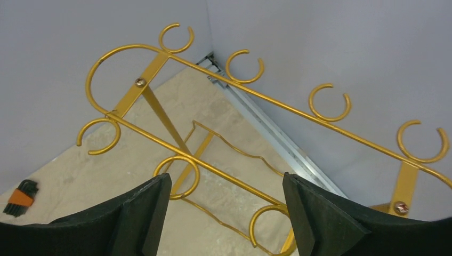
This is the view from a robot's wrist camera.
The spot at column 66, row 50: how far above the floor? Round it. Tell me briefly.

Its height is 21 centimetres.

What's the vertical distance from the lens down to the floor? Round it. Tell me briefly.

The camera is at 51 centimetres.

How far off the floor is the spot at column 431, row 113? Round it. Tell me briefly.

It's 28 centimetres up.

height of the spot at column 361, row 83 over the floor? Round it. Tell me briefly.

Its height is 25 centimetres.

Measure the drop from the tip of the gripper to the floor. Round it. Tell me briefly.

I'd estimate 36 centimetres.

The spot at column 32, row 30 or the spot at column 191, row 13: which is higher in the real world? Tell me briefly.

The spot at column 32, row 30 is higher.

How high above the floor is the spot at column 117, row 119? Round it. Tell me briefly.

Its height is 33 centimetres.

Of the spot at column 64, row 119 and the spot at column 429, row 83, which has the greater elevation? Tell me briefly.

The spot at column 429, row 83 is higher.

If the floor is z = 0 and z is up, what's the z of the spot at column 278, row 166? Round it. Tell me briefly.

It's 0 centimetres up.

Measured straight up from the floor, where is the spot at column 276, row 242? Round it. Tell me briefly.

It's 0 centimetres up.

